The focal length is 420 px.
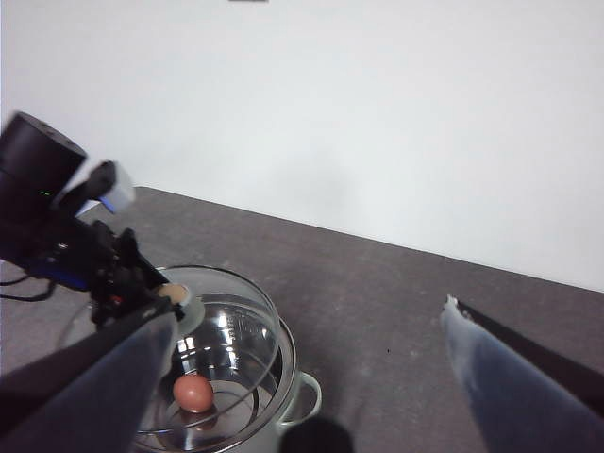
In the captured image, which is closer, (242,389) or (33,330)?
(242,389)

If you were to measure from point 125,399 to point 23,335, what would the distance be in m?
0.76

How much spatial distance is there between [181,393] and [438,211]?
56.3 cm

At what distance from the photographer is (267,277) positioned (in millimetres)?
830

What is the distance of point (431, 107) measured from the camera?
0.73 meters

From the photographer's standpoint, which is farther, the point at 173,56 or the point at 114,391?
the point at 173,56

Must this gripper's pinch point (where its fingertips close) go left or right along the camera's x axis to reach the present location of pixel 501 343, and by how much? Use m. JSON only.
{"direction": "right", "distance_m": 0.045}

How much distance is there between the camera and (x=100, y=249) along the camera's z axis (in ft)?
1.32

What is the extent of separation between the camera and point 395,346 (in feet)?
2.28

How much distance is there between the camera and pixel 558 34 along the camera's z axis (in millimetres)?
607

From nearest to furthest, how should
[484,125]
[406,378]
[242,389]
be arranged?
1. [242,389]
2. [406,378]
3. [484,125]

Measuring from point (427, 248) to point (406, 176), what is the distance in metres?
0.17

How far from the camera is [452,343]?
0.12 metres

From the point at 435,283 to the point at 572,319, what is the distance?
230 mm

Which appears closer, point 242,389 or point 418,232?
point 242,389

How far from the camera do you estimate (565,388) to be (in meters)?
0.08

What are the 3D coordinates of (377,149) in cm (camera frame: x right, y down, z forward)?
(13.1, -14.5, 81.5)

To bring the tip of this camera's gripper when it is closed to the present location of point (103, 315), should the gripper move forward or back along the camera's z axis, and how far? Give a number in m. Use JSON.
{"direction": "forward", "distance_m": 0.294}

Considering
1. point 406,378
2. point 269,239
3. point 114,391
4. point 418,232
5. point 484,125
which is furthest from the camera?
point 269,239

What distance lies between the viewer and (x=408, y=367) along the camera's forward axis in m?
0.66

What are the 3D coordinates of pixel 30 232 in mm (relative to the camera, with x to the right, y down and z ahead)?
(-231, 6, 354)

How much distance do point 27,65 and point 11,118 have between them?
2.877 feet

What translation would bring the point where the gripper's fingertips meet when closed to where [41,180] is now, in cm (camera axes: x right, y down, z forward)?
(-21.9, -6.2, 21.6)

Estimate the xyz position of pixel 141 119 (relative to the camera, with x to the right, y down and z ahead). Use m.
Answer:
(-0.394, -0.247, 0.999)

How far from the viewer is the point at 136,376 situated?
0.10 metres

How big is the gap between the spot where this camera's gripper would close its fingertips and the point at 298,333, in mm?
605

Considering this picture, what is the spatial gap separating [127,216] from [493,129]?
80.6 cm
